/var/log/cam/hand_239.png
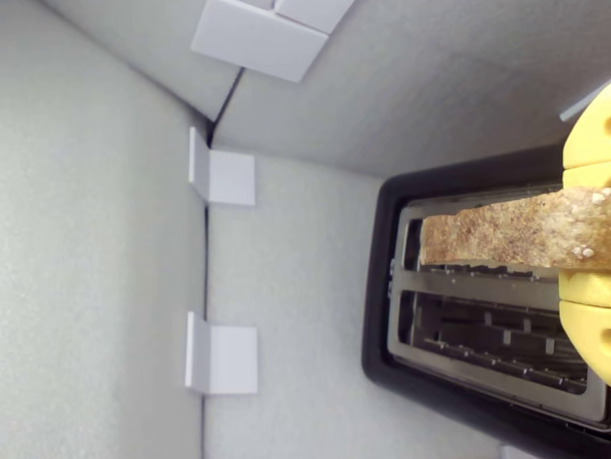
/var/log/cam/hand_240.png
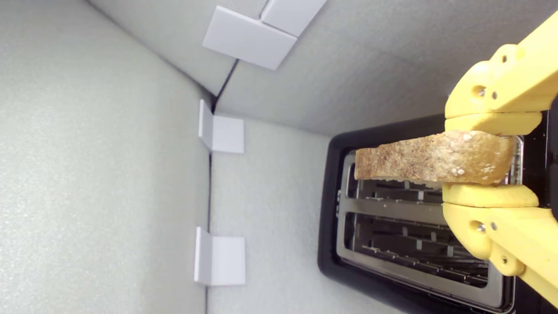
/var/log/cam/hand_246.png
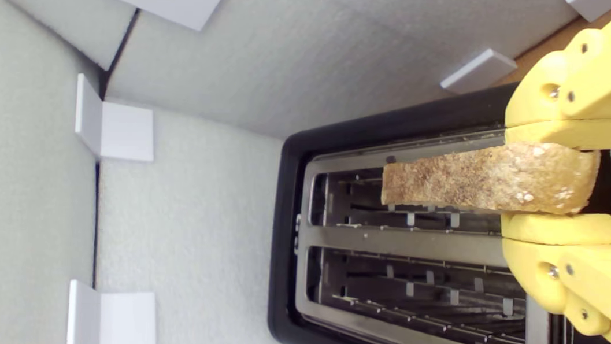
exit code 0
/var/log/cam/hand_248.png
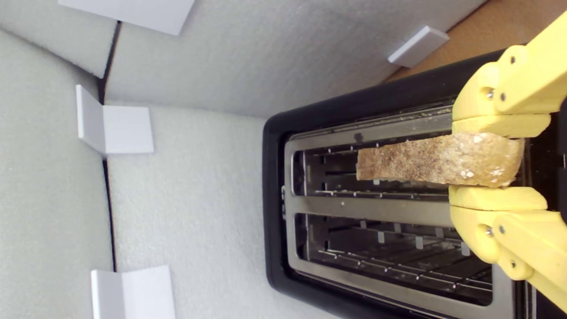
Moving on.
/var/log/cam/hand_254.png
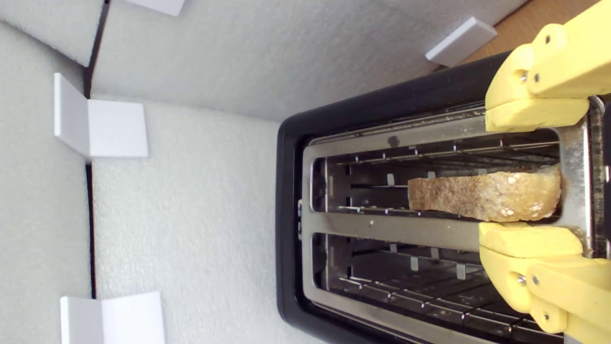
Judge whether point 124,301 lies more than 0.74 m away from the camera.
No.
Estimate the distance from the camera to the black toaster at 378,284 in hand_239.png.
Its depth is about 0.536 m.
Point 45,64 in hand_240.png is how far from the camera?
Roughly 0.316 m from the viewpoint.
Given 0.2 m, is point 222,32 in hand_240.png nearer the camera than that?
No.
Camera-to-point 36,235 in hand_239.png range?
Depth: 0.373 m.
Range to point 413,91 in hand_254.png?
Roughly 0.259 m from the viewpoint.
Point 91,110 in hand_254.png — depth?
Close to 0.372 m.
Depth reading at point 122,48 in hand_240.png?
The depth is 0.402 m.
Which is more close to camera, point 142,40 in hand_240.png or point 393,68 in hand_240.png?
It looks like point 142,40 in hand_240.png is nearer.
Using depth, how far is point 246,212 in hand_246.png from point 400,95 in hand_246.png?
I get 0.249 m.
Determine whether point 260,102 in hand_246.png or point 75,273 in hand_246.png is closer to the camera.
Point 75,273 in hand_246.png is in front.
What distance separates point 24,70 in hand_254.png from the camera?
About 0.301 m.
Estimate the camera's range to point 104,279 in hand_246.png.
Its depth is about 0.406 m.
